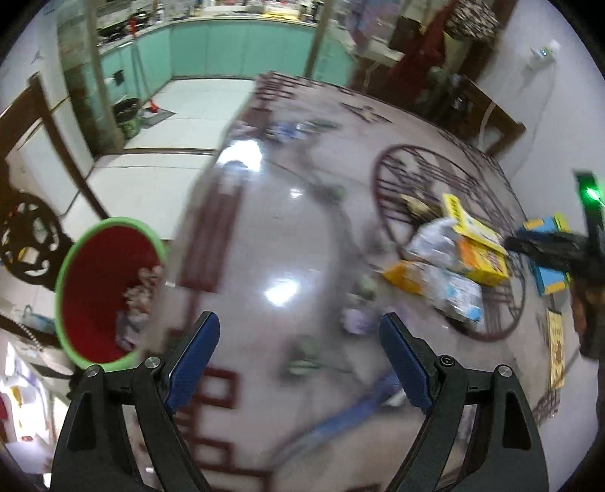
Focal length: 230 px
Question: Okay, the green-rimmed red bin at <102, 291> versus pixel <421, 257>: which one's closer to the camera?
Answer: pixel <421, 257>

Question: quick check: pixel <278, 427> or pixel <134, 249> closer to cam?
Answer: pixel <278, 427>

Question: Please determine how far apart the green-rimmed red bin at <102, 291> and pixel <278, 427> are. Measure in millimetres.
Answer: ~430 mm

